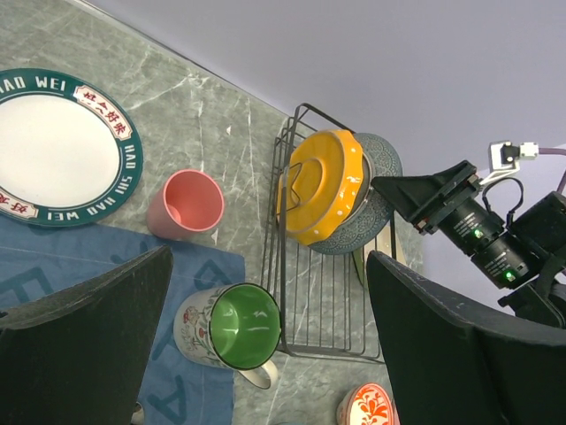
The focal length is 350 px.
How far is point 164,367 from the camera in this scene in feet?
1.46

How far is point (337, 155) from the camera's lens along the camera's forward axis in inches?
20.00

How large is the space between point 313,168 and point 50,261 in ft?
1.22

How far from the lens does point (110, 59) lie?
20.02 inches

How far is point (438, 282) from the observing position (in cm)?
90.0

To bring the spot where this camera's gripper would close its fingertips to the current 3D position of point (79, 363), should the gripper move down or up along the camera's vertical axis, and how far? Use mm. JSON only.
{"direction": "down", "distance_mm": 18}

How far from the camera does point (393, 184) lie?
1.501 ft

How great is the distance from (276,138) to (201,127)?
162 millimetres

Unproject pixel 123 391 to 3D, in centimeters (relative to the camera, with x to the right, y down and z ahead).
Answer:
(-4.9, 5.5, 10.6)

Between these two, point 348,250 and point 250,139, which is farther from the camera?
point 250,139

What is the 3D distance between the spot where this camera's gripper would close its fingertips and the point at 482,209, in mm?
351

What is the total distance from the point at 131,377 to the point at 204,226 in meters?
0.34

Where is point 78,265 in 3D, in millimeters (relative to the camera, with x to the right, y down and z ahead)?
(-243, 60, 410)

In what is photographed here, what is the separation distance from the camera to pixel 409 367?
0.321ft

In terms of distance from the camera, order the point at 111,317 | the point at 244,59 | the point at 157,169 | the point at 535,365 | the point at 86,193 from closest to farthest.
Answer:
the point at 535,365 < the point at 111,317 < the point at 86,193 < the point at 157,169 < the point at 244,59

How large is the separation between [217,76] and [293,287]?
40.5cm

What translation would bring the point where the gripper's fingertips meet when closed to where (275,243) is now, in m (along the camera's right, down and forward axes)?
(-0.005, 0.032, 0.467)

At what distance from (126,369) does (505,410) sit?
10.1 cm

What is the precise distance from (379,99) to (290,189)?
274 mm

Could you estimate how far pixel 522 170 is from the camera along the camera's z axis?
2.641 ft

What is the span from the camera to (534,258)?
379mm

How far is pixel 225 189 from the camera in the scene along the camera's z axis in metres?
0.58

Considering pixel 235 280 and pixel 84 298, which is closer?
pixel 84 298

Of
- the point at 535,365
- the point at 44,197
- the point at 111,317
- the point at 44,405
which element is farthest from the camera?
the point at 44,197

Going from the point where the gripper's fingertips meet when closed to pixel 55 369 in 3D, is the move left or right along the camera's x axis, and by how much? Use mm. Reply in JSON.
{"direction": "left", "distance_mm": 43}

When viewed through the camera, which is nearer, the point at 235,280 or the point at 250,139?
the point at 235,280

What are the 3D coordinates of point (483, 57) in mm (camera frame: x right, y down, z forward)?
(329, -257, 559)
